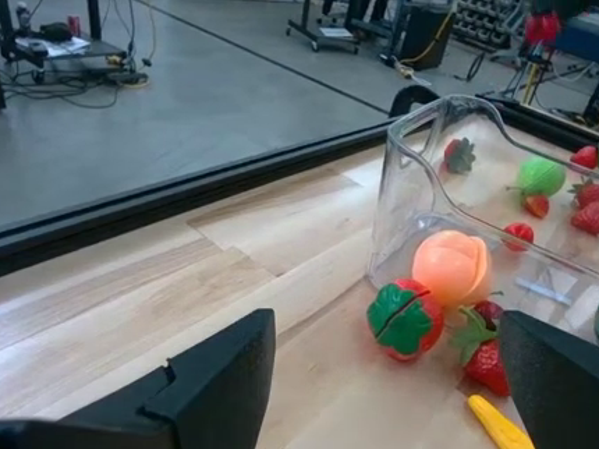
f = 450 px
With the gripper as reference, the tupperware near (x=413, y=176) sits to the right.
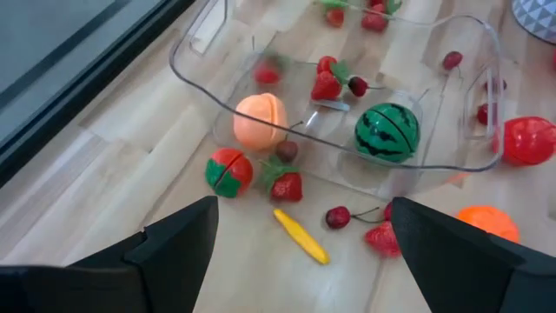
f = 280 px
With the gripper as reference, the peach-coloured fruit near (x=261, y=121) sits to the left.
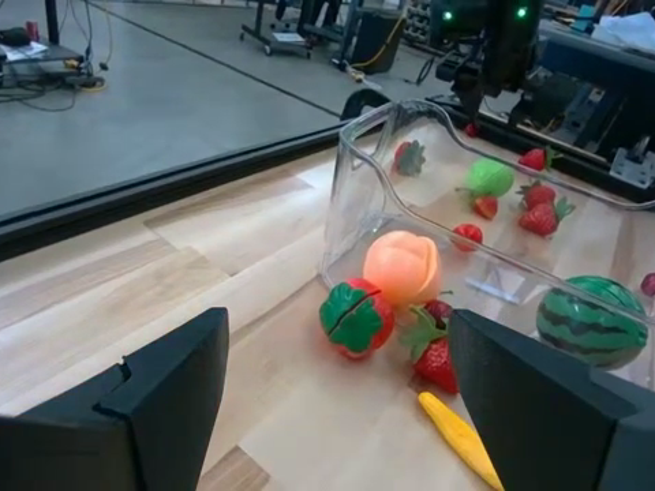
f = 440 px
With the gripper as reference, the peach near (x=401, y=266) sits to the right.
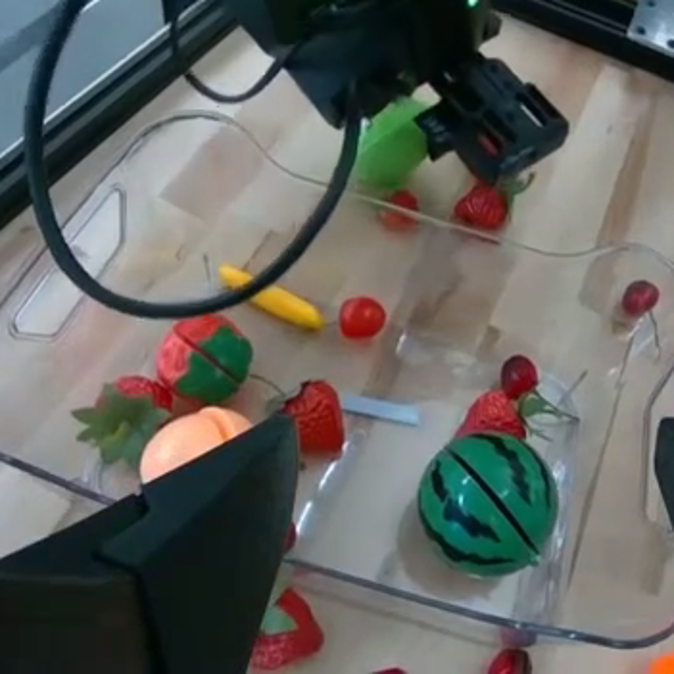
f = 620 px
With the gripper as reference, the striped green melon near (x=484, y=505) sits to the right.
